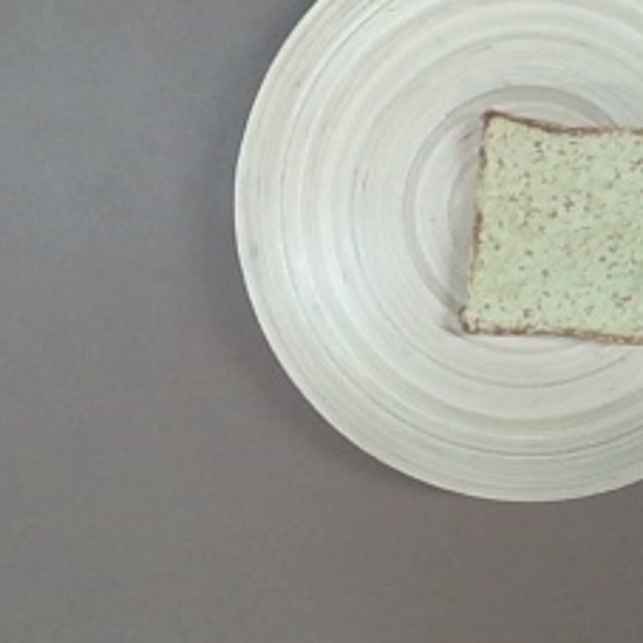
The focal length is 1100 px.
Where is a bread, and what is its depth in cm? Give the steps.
Position in the image: (616, 233)
Edge pixels: (599, 339), (624, 128)
Size in pixels = sqrt((624 - 599)^2 + (339 - 128)^2) = 212 px
Actual size ≈ 10.9 cm
Depth = focal length * actual size / size in pixels = 1100 * 10.9 / 212 = 56.6 cm
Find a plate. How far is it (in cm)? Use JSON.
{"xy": [584, 21], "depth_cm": 56.3}
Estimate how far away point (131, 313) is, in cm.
61.7
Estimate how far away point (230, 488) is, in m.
0.627
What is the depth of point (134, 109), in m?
0.603
